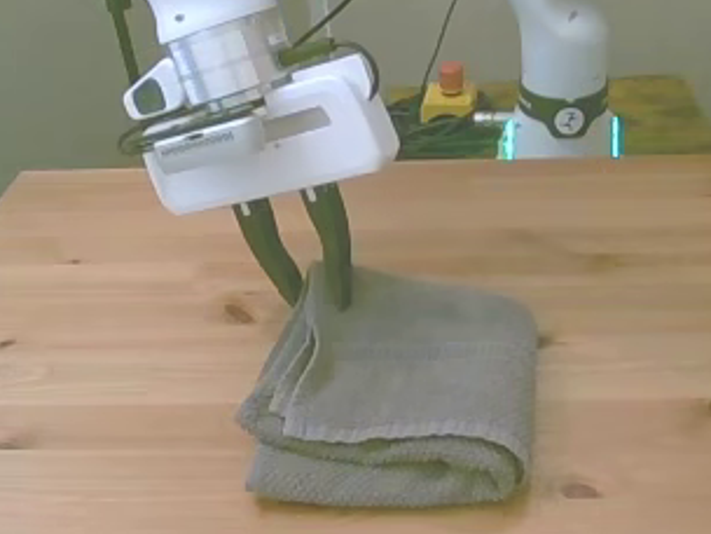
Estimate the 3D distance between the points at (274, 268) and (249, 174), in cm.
7.9
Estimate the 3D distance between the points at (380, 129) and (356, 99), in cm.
2.8
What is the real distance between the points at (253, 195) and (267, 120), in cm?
7.1
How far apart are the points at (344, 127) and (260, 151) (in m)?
0.073
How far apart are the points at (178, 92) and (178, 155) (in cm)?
6.8
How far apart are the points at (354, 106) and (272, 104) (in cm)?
6.4
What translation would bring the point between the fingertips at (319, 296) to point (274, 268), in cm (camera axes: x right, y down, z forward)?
-3.3, -2.2, -0.8
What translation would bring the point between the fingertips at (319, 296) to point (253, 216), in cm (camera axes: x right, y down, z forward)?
-4.7, -6.1, -2.0
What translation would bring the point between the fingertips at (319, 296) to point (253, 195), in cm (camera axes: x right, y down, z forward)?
-4.7, -7.7, -1.8
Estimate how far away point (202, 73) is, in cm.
62.4
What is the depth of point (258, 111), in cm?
64.5
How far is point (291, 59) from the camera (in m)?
0.638
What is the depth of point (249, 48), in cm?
62.4
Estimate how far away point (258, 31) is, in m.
0.627
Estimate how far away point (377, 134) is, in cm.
63.0
